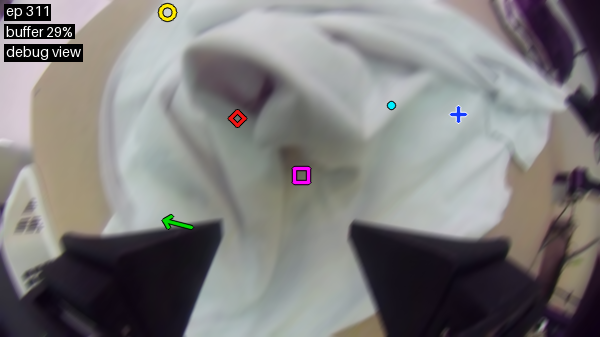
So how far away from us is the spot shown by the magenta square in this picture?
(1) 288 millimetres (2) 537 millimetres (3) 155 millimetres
(3) 155 millimetres
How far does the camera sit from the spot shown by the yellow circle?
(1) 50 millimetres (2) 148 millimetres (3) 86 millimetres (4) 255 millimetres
(2) 148 millimetres
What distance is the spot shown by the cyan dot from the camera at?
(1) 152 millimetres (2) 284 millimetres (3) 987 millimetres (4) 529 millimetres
(1) 152 millimetres
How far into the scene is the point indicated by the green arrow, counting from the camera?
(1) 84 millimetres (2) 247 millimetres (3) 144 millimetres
(3) 144 millimetres
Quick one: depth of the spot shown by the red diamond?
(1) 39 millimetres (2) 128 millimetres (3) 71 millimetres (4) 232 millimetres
(2) 128 millimetres
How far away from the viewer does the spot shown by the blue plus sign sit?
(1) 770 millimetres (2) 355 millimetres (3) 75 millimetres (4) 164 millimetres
(4) 164 millimetres
